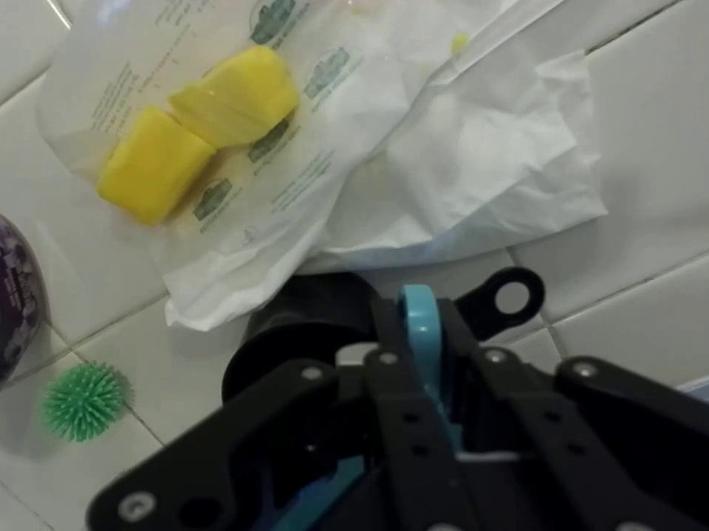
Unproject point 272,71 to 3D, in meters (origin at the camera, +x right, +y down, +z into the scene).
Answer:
(-0.031, -0.074, 0.205)

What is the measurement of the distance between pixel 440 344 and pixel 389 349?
0.080 feet

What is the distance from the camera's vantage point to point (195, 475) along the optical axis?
0.289 feet

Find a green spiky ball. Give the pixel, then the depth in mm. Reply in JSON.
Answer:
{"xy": [84, 401], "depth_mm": 267}

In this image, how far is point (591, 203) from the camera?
246mm

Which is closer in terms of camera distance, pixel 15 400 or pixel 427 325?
pixel 427 325

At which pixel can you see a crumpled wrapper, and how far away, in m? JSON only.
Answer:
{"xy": [358, 133], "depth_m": 0.215}

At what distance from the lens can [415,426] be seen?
0.10m

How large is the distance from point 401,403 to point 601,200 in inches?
7.36

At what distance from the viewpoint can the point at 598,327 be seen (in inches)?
10.97

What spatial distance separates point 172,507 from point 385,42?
18.4 centimetres

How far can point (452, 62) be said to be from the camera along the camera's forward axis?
0.22 m

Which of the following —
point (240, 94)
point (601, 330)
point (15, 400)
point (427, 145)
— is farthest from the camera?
point (15, 400)

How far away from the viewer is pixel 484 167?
9.16 inches

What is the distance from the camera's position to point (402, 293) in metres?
0.17

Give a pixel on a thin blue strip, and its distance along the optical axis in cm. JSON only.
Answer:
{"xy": [424, 325], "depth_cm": 15.4}

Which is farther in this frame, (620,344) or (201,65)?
(620,344)

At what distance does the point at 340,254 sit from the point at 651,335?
6.44 inches

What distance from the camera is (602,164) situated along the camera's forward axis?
24.4 cm

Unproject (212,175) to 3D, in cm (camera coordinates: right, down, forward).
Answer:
(-6.3, -4.0, 23.7)
